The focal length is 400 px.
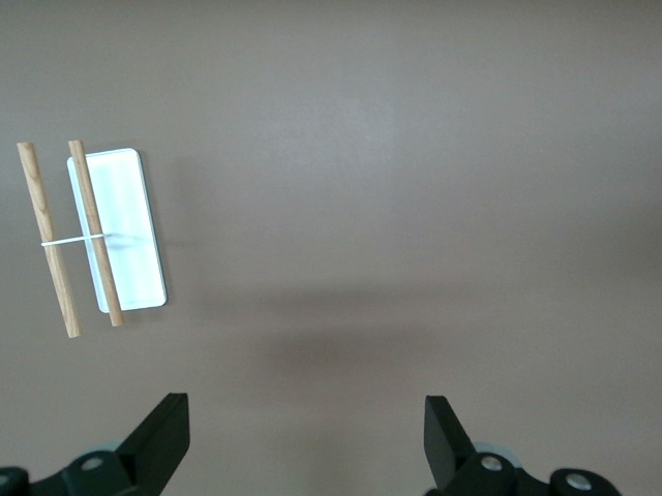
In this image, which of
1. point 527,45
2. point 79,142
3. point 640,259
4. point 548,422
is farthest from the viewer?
point 548,422

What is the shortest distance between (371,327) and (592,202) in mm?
378

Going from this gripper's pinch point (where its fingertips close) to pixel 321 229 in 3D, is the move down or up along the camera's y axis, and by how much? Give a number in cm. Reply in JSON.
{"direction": "up", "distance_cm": 9.6}

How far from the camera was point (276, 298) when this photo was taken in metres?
0.623

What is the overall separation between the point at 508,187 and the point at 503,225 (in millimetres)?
57

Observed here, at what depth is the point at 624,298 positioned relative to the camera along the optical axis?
610 millimetres

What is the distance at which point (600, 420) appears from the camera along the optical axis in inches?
25.19

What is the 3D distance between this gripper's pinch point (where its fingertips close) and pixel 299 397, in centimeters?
51.4

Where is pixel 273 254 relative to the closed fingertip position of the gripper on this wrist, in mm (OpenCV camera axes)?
(-82, -59, 448)

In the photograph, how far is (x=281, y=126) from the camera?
0.584m

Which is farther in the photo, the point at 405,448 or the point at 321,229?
the point at 405,448

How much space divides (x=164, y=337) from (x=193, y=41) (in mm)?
448

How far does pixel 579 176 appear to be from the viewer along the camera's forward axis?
585 millimetres

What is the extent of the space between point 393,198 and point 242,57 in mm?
298

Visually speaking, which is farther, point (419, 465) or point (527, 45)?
point (419, 465)

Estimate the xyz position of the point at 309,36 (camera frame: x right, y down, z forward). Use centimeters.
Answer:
(-3.5, -30.7, 56.5)

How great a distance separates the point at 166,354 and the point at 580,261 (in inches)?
26.08

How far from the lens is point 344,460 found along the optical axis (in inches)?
26.02

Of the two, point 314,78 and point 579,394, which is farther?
point 579,394

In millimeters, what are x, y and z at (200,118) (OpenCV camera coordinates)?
(-197, -197, 585)

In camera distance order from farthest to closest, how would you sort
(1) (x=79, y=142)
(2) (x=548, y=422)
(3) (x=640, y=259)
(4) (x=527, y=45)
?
(2) (x=548, y=422) > (3) (x=640, y=259) > (4) (x=527, y=45) > (1) (x=79, y=142)

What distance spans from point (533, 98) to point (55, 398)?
882mm

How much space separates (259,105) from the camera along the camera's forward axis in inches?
22.87

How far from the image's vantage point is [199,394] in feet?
2.130

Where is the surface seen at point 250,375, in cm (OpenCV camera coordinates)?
(-13.4, 19.8, 64.2)

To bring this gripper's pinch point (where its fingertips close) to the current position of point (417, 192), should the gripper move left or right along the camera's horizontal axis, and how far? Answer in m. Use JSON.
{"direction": "right", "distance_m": 0.134}

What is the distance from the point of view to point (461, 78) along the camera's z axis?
1.866 ft
